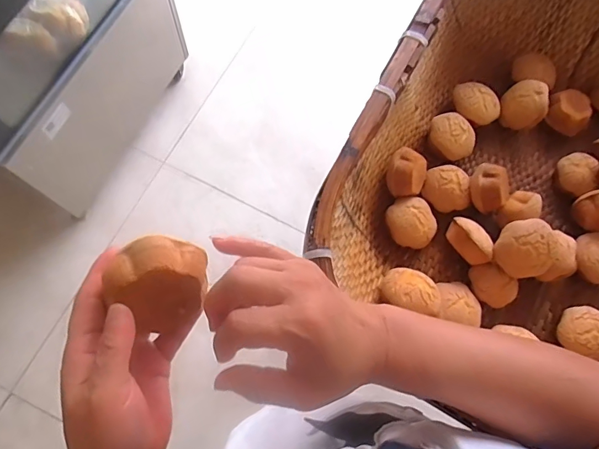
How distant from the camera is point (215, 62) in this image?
1.425 metres

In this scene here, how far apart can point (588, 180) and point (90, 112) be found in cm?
112.8

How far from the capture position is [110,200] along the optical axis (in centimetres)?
132.2

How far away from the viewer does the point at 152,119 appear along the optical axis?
4.486 feet

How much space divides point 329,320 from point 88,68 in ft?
3.564

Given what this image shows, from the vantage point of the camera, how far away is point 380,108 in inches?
19.19

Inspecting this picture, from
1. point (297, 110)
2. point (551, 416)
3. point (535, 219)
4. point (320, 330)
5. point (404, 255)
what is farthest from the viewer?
point (297, 110)

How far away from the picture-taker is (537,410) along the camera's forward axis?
0.297 m

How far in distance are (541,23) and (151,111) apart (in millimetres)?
1079

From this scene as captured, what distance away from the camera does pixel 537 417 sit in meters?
0.296

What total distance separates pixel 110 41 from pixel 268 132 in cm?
51.5

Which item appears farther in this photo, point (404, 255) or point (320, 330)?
point (404, 255)

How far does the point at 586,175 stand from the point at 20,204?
1.418 meters

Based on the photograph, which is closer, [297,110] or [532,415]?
[532,415]

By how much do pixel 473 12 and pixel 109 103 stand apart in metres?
0.955

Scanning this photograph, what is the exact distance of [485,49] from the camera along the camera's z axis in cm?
67.5

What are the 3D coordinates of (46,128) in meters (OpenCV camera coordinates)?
(-0.558, -0.211, 0.971)

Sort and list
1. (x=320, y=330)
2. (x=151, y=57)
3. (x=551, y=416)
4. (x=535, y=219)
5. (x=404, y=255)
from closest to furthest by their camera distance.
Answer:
(x=320, y=330)
(x=551, y=416)
(x=535, y=219)
(x=404, y=255)
(x=151, y=57)

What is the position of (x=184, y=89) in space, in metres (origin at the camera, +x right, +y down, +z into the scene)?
(-0.366, -0.431, 1.397)

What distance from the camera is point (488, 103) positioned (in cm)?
62.8

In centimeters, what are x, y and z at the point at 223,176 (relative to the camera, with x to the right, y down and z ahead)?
(-23.5, -14.8, 135.8)

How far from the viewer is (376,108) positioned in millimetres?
487

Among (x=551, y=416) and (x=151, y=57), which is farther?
(x=151, y=57)
